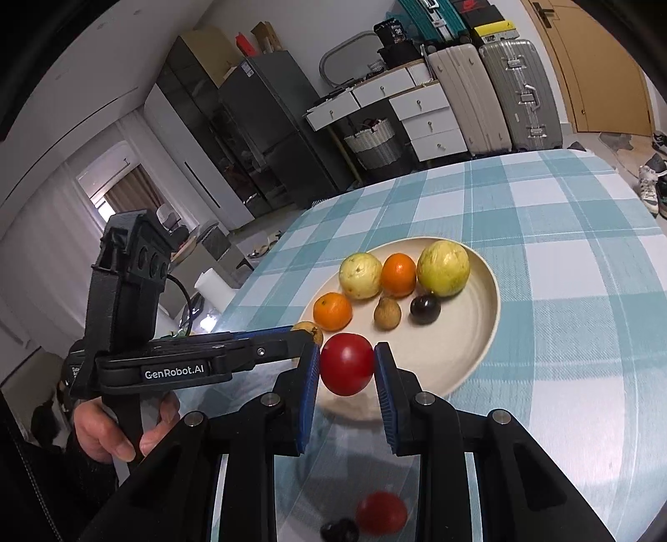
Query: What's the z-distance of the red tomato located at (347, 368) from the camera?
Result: 113mm.
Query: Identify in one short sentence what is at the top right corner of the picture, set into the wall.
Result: It is a wooden door.
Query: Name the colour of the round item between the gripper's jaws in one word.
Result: Red
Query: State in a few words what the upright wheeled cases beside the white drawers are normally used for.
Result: Carrying belongings when travelling
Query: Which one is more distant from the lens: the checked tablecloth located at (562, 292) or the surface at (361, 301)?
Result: The surface at (361, 301).
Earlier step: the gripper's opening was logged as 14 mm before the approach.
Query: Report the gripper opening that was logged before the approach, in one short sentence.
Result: The logged gripper opening was 14 mm.
